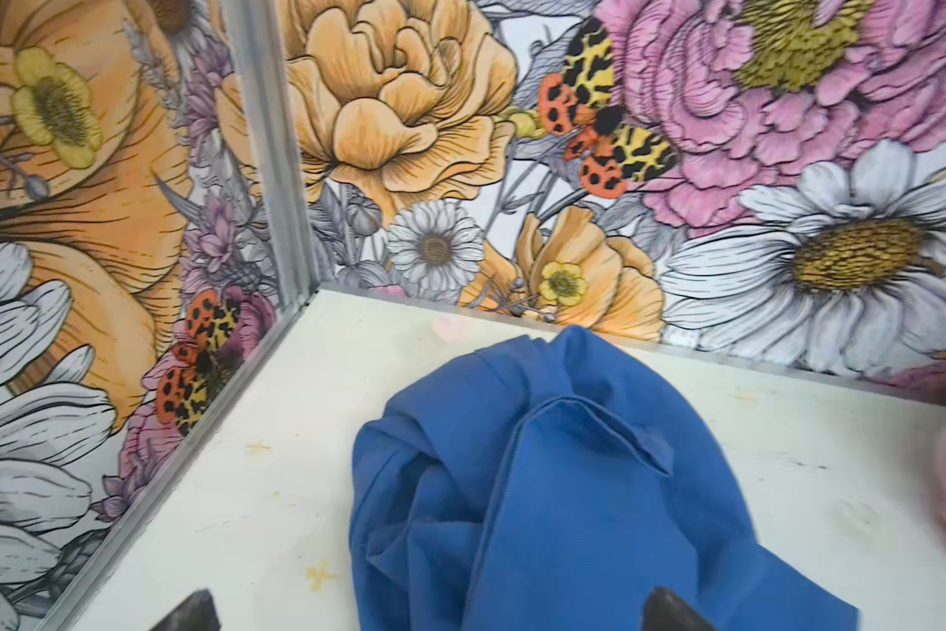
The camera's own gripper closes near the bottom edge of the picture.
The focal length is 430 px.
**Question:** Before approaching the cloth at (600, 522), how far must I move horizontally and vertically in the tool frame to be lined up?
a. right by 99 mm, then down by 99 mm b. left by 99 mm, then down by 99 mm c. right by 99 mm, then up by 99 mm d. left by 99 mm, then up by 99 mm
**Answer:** a.

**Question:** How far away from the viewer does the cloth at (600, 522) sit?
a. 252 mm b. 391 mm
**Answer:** a.

